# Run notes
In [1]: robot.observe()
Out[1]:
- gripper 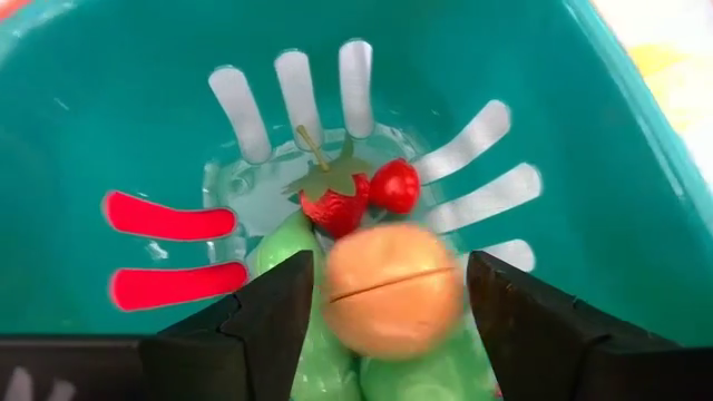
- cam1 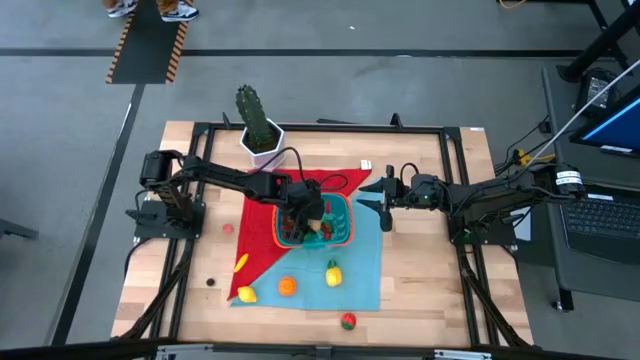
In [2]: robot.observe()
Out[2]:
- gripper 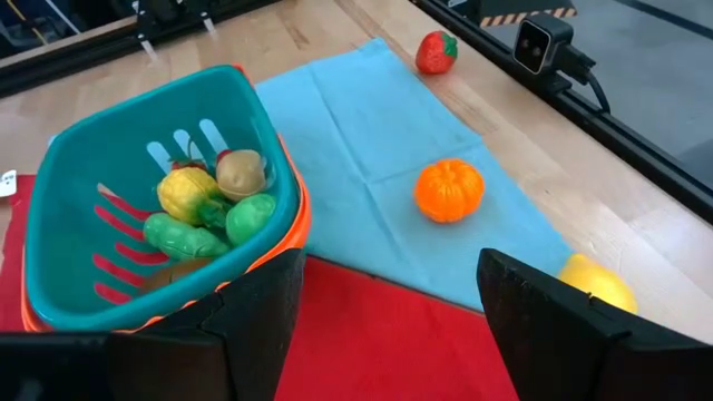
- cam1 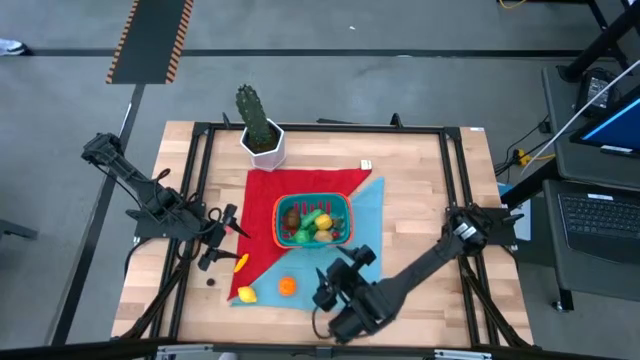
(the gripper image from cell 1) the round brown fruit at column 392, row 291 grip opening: 42 mm
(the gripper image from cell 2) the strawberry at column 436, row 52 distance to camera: 394 mm
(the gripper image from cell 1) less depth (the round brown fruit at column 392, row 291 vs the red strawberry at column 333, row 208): the round brown fruit
